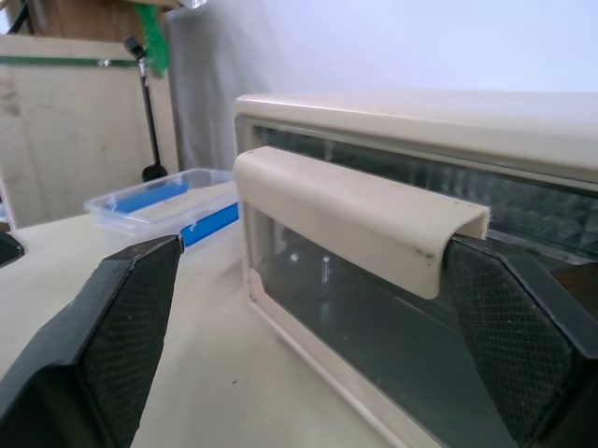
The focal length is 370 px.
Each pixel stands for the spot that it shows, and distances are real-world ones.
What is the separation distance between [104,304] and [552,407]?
78 millimetres

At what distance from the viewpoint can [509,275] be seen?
0.231 ft

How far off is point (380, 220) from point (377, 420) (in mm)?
147

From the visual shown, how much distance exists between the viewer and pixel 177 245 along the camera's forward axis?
0.103 metres

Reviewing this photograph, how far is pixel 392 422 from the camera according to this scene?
0.646ft

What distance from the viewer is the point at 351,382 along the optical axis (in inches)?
8.80

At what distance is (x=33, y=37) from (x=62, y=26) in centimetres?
6.9

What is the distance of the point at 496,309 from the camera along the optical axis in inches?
2.90

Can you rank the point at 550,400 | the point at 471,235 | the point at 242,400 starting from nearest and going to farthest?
the point at 550,400 → the point at 471,235 → the point at 242,400

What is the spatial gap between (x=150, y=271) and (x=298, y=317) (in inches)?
7.87

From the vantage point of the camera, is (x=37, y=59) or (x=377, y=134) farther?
(x=37, y=59)

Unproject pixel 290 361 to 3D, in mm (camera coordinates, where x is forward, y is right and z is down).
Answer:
(290, -3, 109)

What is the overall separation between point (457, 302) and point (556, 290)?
1.07 inches

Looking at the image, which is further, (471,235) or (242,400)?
(242,400)

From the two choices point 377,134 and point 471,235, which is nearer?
point 471,235

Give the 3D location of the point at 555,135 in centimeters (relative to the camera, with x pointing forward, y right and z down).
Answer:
(11.1, 7.9, -2.7)

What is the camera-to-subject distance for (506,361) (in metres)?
0.071

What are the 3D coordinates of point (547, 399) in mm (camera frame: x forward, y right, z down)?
(61, 42, 30)

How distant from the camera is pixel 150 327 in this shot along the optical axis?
0.079 meters

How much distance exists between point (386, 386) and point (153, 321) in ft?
0.539

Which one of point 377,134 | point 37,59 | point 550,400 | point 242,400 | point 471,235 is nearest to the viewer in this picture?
point 550,400

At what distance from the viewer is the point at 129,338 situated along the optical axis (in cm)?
6.9

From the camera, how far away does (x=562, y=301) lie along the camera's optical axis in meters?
0.064
